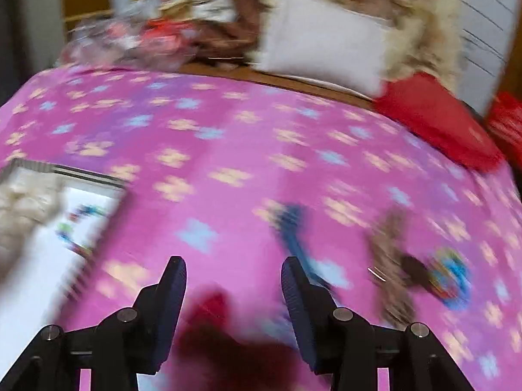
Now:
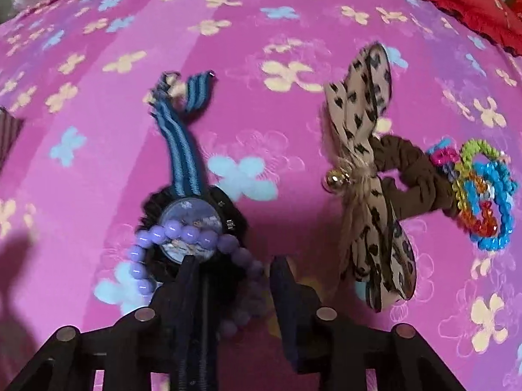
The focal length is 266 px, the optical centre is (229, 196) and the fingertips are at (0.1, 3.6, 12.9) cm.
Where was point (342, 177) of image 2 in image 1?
[384, 277]
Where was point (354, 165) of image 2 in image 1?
[390, 271]
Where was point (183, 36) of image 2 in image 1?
[271, 166]
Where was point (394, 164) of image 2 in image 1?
[406, 269]
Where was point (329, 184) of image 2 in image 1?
[377, 280]
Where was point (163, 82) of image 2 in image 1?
[275, 207]
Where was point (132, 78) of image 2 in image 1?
[242, 193]
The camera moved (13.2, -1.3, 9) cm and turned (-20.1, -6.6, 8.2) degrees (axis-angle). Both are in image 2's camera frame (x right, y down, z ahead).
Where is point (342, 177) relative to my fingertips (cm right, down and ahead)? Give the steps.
Same point in image 1: (384, 277)
Lens distortion: too large to triangulate
Estimated depth ~ 13.9 cm
Right of the camera ~ 6.3 cm
Down from the camera ~ -1.1 cm
From the fingertips = (right, down, depth) - fingertips = (6.3, -1.1, 13.9) - (0.1, 3.6, 12.9) = (6.2, -4.7, 1.0) cm
Between the fingers? no
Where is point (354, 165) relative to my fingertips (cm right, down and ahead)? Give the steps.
Same point in image 1: (390, 271)
Lens distortion: too large to triangulate
Estimated depth ~ 13.6 cm
Right of the camera ~ 7.0 cm
Down from the camera ~ -1.7 cm
From the fingertips = (right, down, depth) - fingertips = (7.0, -1.7, 13.6) - (0.1, 3.6, 12.9) = (6.9, -5.3, 0.7) cm
Between the fingers? no
